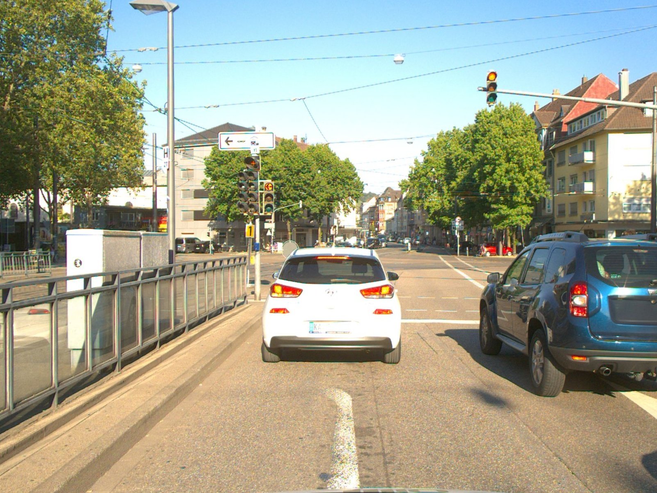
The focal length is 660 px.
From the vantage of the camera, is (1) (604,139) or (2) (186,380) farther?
(1) (604,139)

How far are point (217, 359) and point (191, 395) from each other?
1.36m

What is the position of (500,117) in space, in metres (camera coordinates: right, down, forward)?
(19.71, -14.10, 75.13)

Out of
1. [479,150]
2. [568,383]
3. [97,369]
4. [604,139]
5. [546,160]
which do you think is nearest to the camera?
[97,369]

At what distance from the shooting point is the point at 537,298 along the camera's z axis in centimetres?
712

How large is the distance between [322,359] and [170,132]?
3.67 metres

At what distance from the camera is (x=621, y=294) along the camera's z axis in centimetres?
618

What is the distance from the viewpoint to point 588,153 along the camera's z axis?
61522 millimetres

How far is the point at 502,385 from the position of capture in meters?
7.21

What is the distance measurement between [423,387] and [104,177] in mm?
75233

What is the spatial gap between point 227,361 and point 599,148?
58916mm

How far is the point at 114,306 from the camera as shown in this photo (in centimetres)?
686

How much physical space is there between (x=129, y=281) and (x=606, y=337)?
4916 mm

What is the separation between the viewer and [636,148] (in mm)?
58072

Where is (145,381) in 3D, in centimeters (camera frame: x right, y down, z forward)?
(-186, 131, 685)

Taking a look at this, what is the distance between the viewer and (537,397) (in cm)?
677

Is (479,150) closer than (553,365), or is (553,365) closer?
(553,365)

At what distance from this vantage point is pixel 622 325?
6.14 meters

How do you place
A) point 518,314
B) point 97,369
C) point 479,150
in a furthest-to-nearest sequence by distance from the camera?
point 479,150
point 518,314
point 97,369

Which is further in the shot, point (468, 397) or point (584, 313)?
point (468, 397)

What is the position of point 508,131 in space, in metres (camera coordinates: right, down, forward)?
(18.05, -11.02, 65.79)

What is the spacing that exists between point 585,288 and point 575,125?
67657mm

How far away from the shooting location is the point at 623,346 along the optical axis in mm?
6097
